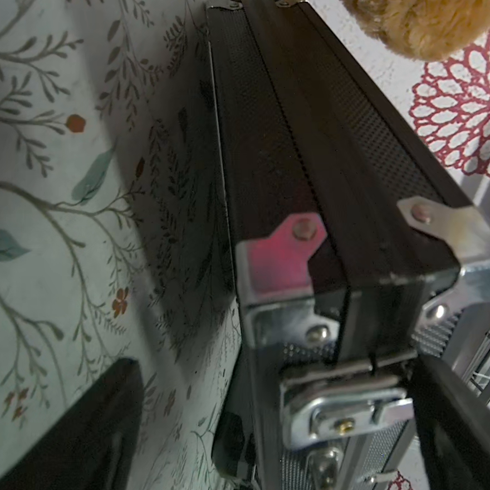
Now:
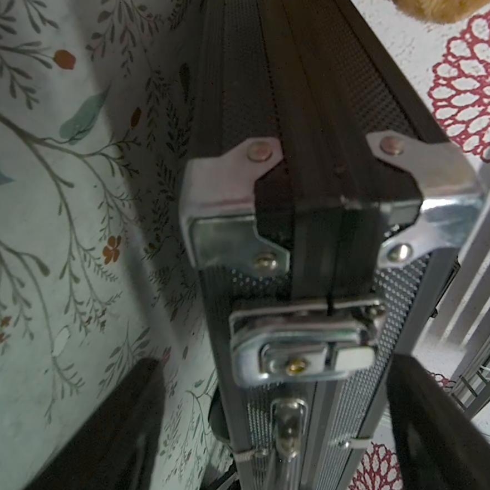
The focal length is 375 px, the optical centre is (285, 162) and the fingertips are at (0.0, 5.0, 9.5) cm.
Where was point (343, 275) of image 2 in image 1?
[386, 337]
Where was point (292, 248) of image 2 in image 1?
[343, 320]
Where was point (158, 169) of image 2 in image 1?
[161, 214]
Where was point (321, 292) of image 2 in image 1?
[364, 353]
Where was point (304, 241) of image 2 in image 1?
[355, 313]
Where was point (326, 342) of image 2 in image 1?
[373, 400]
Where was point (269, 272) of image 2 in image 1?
[319, 342]
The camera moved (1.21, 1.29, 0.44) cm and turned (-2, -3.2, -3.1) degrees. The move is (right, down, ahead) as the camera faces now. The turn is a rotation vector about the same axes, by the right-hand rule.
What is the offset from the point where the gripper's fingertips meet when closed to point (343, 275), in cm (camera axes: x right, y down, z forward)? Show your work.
In image 1: (386, 337)
Lens distortion: small
Corrected for the turn = (386, 337) rotated by (2, 3.2, 3.1) degrees = (398, 330)
Shift in x = 398 - 343 = 55 px
Pixels from centre = 398 - 285 = 113 px
Depth = (focal length × move right - pixels from centre × move ahead) / shift = (375 × 1.21 - 113 × 0.44) / 55 = (453.75 - 49.72) / 55 = 404.03 / 55 = 7.3 cm
Right of the camera = (x - centre x) × depth / focal length = (343 - 285) × 7.3 / 375 = 1.1 cm
Down from the camera = (y - centre y) × depth / focal length = (275 - 162) × 7.3 / 375 = 2.2 cm
Offset = (right, down, depth) - fingertips = (1.1, 2.2, 7.3) - (0.0, 5.0, 9.5) = (1.1, -2.8, -2.2) cm
Between the fingers? no
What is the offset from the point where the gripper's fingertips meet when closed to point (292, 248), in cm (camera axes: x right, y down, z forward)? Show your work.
In image 1: (343, 320)
Lens distortion: small
Corrected for the turn = (343, 320) rotated by (2, 3.2, 3.1) degrees = (355, 310)
Shift in x = 355 - 292 = 63 px
Pixels from centre = 355 - 285 = 70 px
Depth = (focal length × move right - pixels from centre × move ahead) / shift = (375 × 1.21 - 70 × 0.44) / 63 = (453.75 - 30.8) / 63 = 422.95 / 63 = 6.7 cm
Right of the camera = (x - centre x) × depth / focal length = (292 - 285) × 6.7 / 375 = 0.1 cm
Down from the camera = (y - centre y) × depth / focal length = (248 - 162) × 6.7 / 375 = 1.5 cm
Offset = (right, down, depth) - fingertips = (0.1, 1.5, 6.7) - (0.0, 5.0, 9.5) = (0.1, -3.5, -2.8) cm
Between the fingers? no
